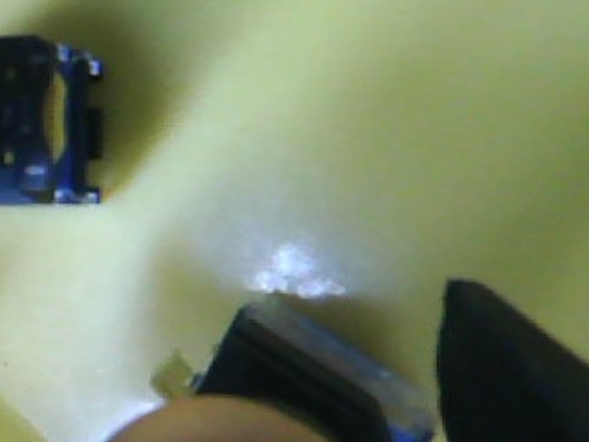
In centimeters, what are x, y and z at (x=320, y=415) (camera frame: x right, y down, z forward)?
(0.3, 2.8, 13.9)

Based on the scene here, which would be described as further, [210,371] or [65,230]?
[65,230]

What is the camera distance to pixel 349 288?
7.01 inches

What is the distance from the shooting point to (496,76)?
17.5 cm

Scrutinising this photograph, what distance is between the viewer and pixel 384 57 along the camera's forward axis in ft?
0.581

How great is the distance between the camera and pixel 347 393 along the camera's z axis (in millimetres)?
142

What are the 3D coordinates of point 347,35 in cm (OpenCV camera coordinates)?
(1.1, -3.7, 17.8)

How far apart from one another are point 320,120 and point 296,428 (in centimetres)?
8.6

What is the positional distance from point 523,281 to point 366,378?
35 mm

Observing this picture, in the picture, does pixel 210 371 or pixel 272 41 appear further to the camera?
pixel 272 41

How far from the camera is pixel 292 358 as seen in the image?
0.472 feet

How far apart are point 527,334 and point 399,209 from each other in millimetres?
74

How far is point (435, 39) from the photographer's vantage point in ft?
0.577

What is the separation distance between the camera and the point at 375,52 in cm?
17.7

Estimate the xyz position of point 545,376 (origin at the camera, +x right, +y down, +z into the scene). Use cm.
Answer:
(2.5, 1.5, 9.5)

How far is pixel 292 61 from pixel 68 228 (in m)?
0.057

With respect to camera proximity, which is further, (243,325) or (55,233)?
(55,233)

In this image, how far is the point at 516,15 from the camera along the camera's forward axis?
17.4 cm

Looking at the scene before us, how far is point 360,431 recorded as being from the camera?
138 mm
